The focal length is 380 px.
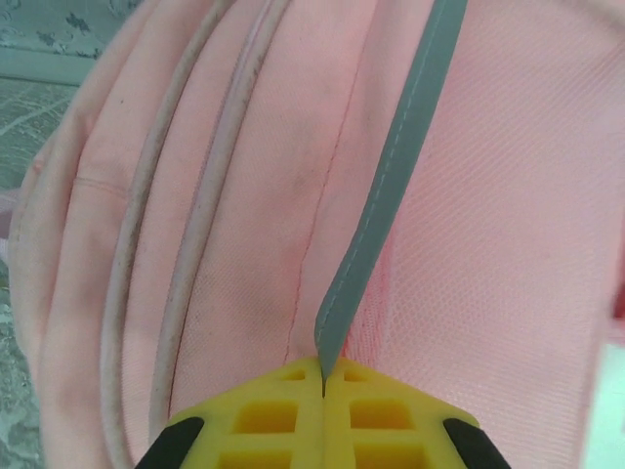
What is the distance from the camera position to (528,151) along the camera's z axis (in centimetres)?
11.6

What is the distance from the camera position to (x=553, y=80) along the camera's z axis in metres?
0.116

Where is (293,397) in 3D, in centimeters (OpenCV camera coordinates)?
(-0.4, 3.0, 7.1)

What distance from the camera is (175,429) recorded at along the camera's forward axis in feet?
0.198

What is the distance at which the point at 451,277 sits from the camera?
0.111 m

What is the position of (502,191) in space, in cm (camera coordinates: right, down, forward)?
(5.5, -1.3, 11.4)

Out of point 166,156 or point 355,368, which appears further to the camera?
point 166,156

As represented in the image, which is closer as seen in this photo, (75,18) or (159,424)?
(159,424)

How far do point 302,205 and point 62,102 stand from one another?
21.2 centimetres

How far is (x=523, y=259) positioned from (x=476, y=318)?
24mm

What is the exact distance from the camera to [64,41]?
244 millimetres

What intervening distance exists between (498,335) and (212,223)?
90 millimetres

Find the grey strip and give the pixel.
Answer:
(391, 176)

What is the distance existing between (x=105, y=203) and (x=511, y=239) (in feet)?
0.416

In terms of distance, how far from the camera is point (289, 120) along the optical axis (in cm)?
11.0

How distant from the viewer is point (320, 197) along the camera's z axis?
0.111m

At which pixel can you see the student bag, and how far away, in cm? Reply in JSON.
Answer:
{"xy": [225, 195], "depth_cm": 10.8}

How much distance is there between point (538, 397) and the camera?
0.115 m
